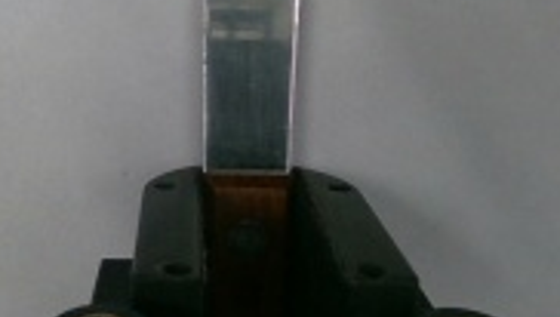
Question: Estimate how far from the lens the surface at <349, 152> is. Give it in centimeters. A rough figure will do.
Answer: The depth of the surface at <349, 152> is 11 cm.

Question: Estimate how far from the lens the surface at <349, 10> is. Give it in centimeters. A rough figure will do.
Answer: The depth of the surface at <349, 10> is 10 cm.

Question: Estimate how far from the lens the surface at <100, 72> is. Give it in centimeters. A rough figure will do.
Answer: The depth of the surface at <100, 72> is 10 cm.

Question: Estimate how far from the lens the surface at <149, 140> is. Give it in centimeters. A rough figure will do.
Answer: The depth of the surface at <149, 140> is 10 cm.

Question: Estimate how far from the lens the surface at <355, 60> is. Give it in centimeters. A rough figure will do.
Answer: The depth of the surface at <355, 60> is 11 cm.

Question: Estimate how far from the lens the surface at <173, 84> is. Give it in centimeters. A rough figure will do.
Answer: The depth of the surface at <173, 84> is 10 cm.

